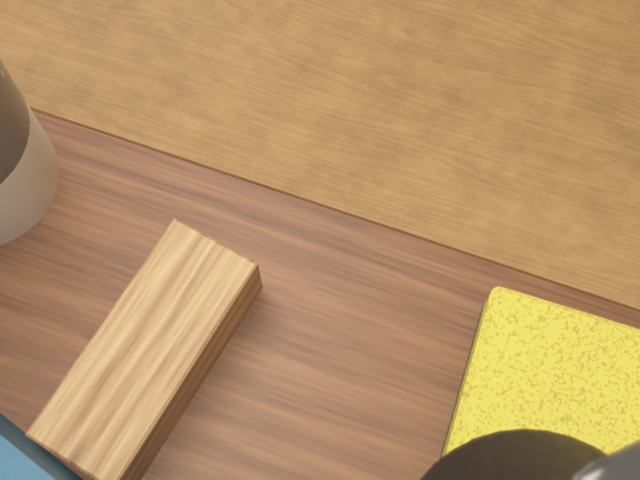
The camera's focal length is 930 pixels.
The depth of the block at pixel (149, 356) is 317 millimetres.
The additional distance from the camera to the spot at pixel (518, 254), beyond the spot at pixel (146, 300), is 676 millimetres.
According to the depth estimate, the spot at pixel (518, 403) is 315 millimetres from the camera.
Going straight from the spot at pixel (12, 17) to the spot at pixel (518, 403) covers 963 millimetres.
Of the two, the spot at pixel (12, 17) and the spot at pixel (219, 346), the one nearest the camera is the spot at pixel (219, 346).
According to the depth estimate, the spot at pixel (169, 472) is 332 millimetres from the camera.
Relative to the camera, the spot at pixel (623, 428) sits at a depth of 312 millimetres.
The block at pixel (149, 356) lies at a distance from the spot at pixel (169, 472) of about 46 millimetres.
